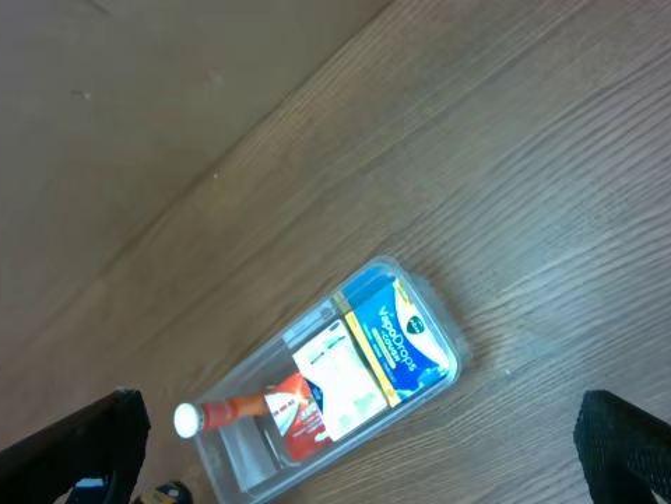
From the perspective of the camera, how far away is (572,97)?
0.44m

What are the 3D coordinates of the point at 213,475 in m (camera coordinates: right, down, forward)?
(-0.137, 0.251, 0.516)

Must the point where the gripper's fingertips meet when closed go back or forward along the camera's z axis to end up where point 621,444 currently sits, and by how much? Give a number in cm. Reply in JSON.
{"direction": "back", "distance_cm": 1.9}

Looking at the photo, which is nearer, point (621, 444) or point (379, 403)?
point (621, 444)

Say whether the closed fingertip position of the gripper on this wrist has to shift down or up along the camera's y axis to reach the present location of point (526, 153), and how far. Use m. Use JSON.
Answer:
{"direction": "up", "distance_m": 0.137}

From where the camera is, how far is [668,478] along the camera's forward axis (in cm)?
6.5

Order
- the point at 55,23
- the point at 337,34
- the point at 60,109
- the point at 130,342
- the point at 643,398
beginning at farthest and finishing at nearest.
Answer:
the point at 130,342 > the point at 337,34 > the point at 60,109 > the point at 55,23 > the point at 643,398

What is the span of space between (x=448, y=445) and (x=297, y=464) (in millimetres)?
176

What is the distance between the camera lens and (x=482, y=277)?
1.547ft

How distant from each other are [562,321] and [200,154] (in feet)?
1.72

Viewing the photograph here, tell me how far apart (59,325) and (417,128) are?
757 mm

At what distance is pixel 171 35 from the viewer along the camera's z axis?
492 mm

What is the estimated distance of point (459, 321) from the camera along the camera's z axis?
1.574ft

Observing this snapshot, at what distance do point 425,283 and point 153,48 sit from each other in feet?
1.29

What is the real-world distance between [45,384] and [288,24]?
790 millimetres

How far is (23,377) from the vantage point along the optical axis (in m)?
0.92

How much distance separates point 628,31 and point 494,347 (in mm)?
336

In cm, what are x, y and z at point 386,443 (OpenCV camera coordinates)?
(5.8, 21.6, 51.0)

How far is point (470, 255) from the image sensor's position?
1.578 feet

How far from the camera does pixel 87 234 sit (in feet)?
2.37

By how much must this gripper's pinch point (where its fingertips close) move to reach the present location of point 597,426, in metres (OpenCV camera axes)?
(0.046, -0.001, -0.010)

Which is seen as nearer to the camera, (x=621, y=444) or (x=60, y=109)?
(x=621, y=444)

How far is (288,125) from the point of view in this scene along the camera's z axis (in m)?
0.63

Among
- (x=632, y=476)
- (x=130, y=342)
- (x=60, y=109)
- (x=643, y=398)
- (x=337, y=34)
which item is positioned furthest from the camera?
(x=130, y=342)

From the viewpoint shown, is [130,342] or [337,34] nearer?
[337,34]

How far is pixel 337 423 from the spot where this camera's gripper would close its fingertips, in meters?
0.43

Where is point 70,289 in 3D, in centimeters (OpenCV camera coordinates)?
(-47.6, 6.7, 83.4)
